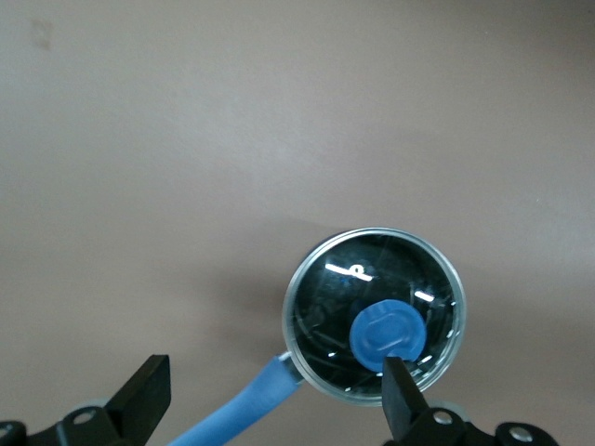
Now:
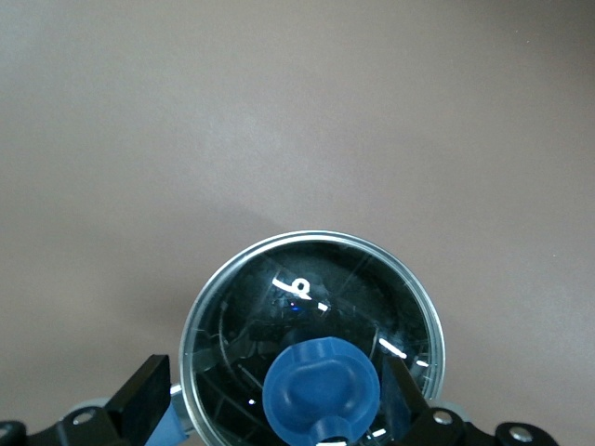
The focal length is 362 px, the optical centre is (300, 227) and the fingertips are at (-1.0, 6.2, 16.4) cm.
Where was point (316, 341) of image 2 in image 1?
[377, 304]
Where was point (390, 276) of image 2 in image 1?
[414, 247]
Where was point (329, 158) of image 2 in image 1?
[348, 165]
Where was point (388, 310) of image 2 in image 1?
[418, 273]
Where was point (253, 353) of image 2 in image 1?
[323, 321]
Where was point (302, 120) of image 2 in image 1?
[321, 140]
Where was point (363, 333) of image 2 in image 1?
[404, 292]
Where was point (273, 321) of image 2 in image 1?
[343, 298]
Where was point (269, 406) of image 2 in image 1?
[355, 350]
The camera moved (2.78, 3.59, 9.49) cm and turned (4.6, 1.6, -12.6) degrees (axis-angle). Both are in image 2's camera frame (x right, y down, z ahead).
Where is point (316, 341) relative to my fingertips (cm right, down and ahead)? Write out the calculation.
Match in image 1: (377, 304)
Lens distortion: small
Without the rotation = (377, 304) rotated by (-4.6, -1.6, 12.6) degrees = (346, 349)
Disparity in x = 346 - 316 = 30 px
Pixels from centre = 346 - 300 = 46 px
Depth = (focal length × move right - pixels from centre × move ahead) / disparity = (362 × 2.78 - 46 × 9.49) / 30 = (1006.36 - 436.54) / 30 = 569.82 / 30 = 19.0 cm
Right of the camera = (x - centre x) × depth / focal length = (316 - 300) × 19.0 / 362 = 0.8 cm
Down from the camera = (y - centre y) × depth / focal length = (341 - 227) × 19.0 / 362 = 6.0 cm
Offset = (right, down, depth) - fingertips = (0.8, 6.0, 19.0) - (-1.0, 6.2, 16.4) = (1.8, -0.2, 2.6) cm
Between the fingers? no
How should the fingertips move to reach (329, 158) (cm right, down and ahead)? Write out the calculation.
Match in image 1: (348, 165)
Lens distortion: small
Without the rotation = (348, 165) rotated by (-4.6, -1.6, 12.6) degrees = (346, 205)
Disparity in y = 205 - 158 = 47 px
Pixels from centre = 205 - 227 = -22 px
Depth = (focal length × move down - pixels from centre × move ahead) / disparity = (362 × 3.59 - (-22) × 9.49) / 47 = (1299.58 - (-208.78)) / 47 = 1508.36 / 47 = 32.1 cm
Right of the camera = (x - centre x) × depth / focal length = (329 - 300) × 32.1 / 362 = 2.6 cm
Down from the camera = (y - centre y) × depth / focal length = (158 - 227) × 32.1 / 362 = -6.1 cm
Offset = (right, down, depth) - fingertips = (2.6, -6.1, 32.1) - (-1.0, 6.2, 16.4) = (3.6, -12.3, 15.7) cm
Between the fingers? no
